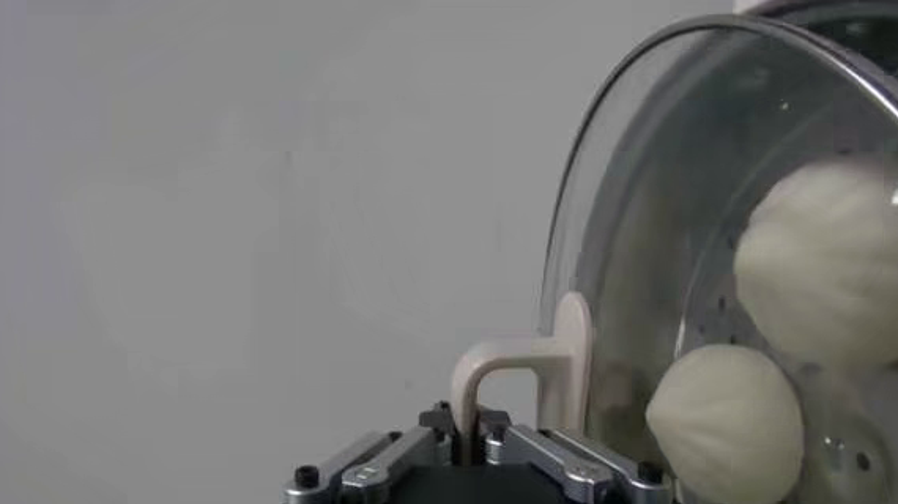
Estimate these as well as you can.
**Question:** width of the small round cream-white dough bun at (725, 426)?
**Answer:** I'd put it at 6.2 cm.

